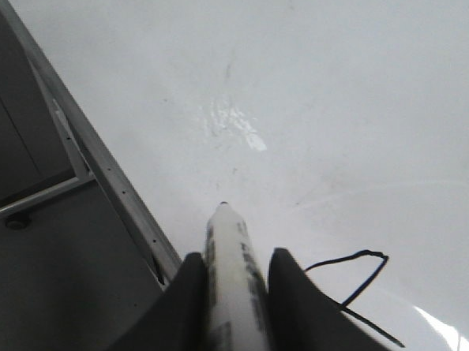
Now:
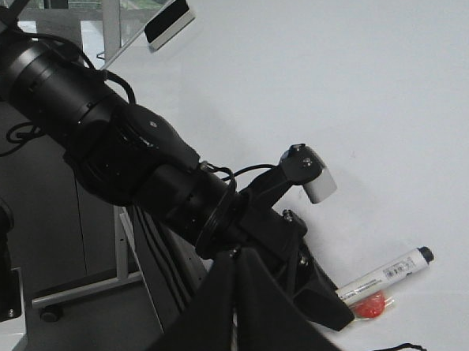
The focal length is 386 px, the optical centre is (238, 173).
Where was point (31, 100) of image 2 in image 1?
moved
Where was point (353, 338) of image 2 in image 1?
[303, 248]
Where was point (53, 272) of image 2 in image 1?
[3, 182]
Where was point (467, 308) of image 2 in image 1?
[439, 202]
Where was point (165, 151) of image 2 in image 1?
moved
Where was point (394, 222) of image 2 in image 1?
[349, 100]
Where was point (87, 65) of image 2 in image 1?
moved
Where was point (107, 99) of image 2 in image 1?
moved
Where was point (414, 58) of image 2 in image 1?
out of view
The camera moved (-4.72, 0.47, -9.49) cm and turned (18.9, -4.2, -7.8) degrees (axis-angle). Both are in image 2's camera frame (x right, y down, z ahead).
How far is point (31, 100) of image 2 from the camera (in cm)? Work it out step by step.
Same point in image 1: it moved, so can't triangulate
Depth by eye ≈ 26.6 cm
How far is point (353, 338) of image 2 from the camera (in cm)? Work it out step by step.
Same point in image 1: (303, 248)
Lens distortion: small
With the camera's turn undone = (303, 248) rotated by (-18.9, 4.2, 7.8) degrees = (322, 409)
Disparity in y = 409 − 338 = 71 px
Pixels from centre = 409 − 173 = 236 px
Depth = (focal length × move down − pixels from centre × move ahead) ÷ disparity = (386 × 0.47 − 236 × (-9.49)) ÷ 71 = (181.42 − (-2239.64)) ÷ 71 = 2421.06 ÷ 71 = 34.1 cm
